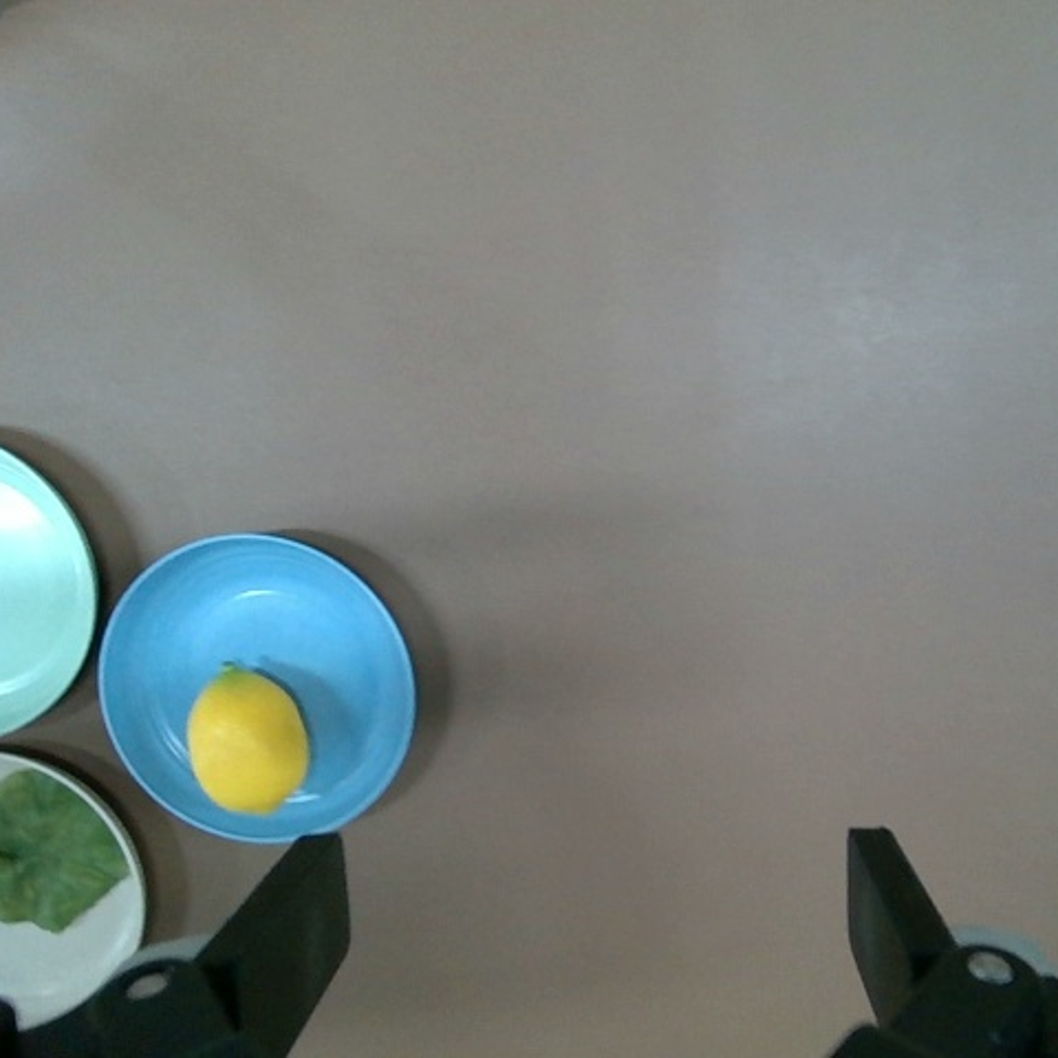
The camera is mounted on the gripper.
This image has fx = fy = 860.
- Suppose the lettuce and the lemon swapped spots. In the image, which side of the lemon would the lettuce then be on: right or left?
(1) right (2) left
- 1
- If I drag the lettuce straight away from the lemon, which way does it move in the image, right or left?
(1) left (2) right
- 1
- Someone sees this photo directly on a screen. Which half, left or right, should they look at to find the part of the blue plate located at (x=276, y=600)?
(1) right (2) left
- 2
